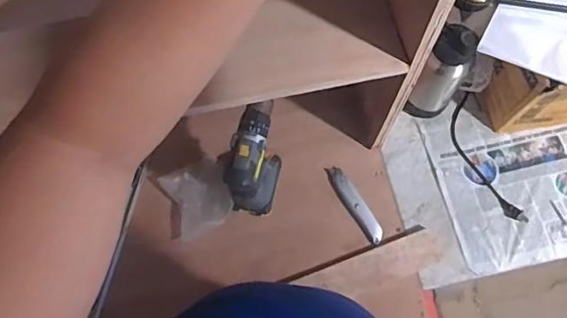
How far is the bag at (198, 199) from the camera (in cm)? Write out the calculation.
Opposite edges: (187, 165), (206, 233)
True size across the line of sight ~ 13.1 cm
Size in pixels = sqrt((206 - 187)**2 + (233 - 165)**2) = 71 px
Focal length ~ 500 px
Distance from the camera = focal length * true size / size in pixels = 500 * 13.1 / 71 = 92.3 cm
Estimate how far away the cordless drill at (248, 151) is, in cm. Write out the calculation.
Opposite edges: (268, 100), (241, 210)
True size across the line of sight ~ 19.2 cm
Size in pixels = sqrt((268 - 241)**2 + (210 - 100)**2) = 113 px
Distance from the camera = focal length * true size / size in pixels = 500 * 19.2 / 113 = 85.0 cm
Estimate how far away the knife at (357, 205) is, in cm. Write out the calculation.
Opposite edges: (330, 167), (380, 242)
True size across the line of sight ~ 16.7 cm
Size in pixels = sqrt((380 - 330)**2 + (242 - 167)**2) = 90 px
Distance from the camera = focal length * true size / size in pixels = 500 * 16.7 / 90 = 92.8 cm
